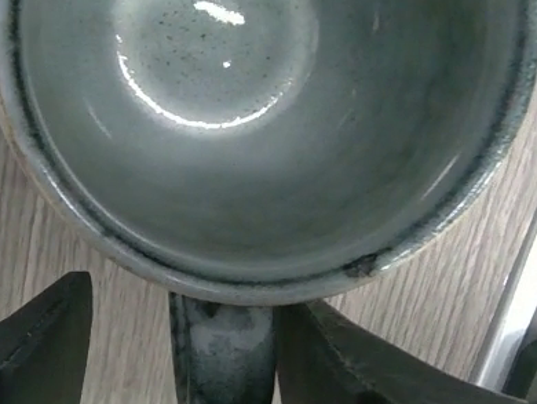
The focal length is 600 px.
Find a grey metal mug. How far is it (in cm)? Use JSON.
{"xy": [265, 36], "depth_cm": 15.5}
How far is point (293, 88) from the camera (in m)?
0.157
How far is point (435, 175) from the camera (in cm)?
9.9
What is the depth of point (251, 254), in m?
0.101
